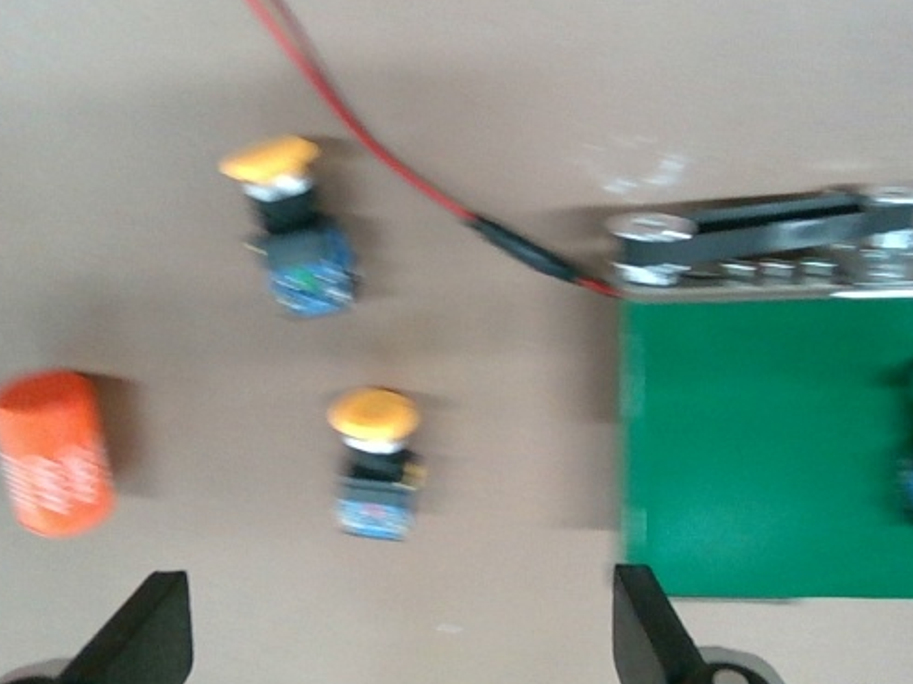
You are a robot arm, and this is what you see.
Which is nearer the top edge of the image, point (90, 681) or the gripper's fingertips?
the gripper's fingertips
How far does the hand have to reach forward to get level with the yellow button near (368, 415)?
19.8 centimeters
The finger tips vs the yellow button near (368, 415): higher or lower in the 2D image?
lower
